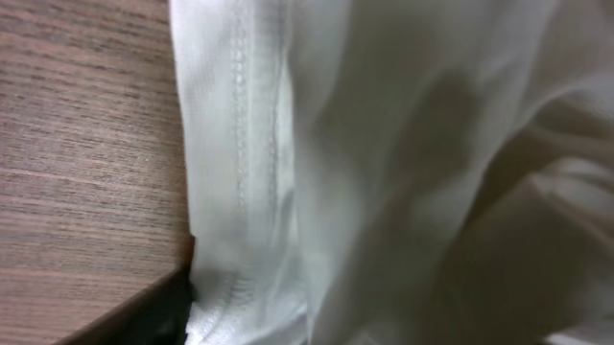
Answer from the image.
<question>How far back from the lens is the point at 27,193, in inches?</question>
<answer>3.0</answer>
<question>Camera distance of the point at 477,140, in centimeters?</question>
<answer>7.9</answer>
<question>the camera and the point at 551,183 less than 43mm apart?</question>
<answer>No.</answer>
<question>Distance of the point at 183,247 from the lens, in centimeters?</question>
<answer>9.1</answer>
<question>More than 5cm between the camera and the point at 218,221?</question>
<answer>Yes.</answer>
